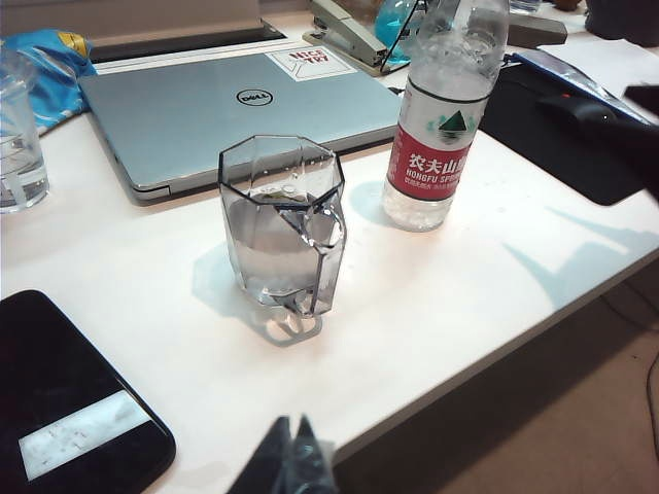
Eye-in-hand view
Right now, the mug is 18.9 centimetres from the gripper tips.
